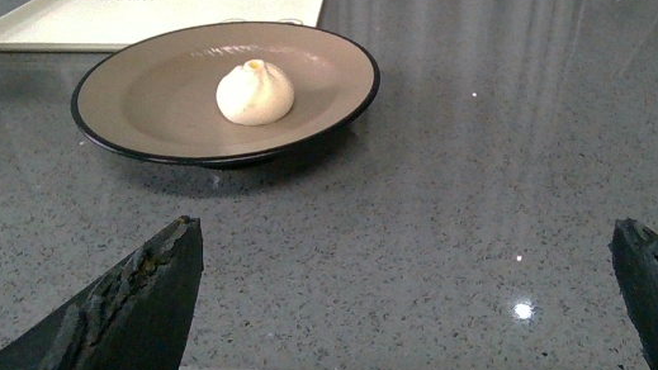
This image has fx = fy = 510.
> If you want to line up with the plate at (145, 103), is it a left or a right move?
left
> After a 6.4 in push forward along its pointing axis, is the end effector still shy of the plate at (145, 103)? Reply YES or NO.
YES
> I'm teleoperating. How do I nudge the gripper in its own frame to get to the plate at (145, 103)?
left: 6.6 in, down: 4.4 in, forward: 10.2 in
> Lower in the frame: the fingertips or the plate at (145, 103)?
the fingertips
